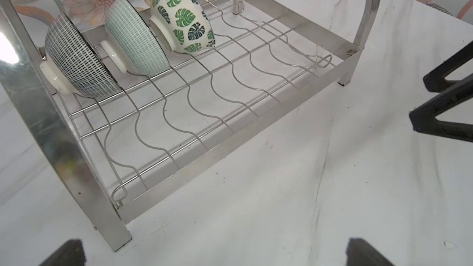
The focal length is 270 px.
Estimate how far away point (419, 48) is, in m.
0.495
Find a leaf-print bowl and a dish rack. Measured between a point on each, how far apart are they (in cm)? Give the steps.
Leaf-print bowl: at (180, 19), depth ~ 36.5 cm
Dish rack: at (137, 142), depth ~ 36.5 cm
Offset in the image plane ~ 16.4 cm
Depth offset = 36.5 - 36.5 = 0.0 cm
Straight-line distance = sqrt(offset in the image plane**2 + depth offset**2) = sqrt(16.4**2 + 0.0**2) = 16.4 cm
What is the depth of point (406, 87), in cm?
43.0
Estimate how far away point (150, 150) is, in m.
0.356
